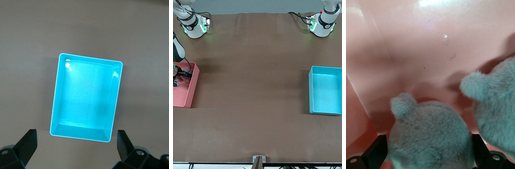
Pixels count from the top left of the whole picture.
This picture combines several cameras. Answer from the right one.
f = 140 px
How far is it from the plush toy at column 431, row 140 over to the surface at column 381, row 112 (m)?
0.082m

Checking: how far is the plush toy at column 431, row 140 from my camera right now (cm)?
11.8cm

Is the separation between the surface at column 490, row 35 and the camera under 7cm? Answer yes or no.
no

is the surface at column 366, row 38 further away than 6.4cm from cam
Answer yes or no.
yes

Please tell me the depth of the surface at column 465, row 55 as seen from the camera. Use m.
0.145m

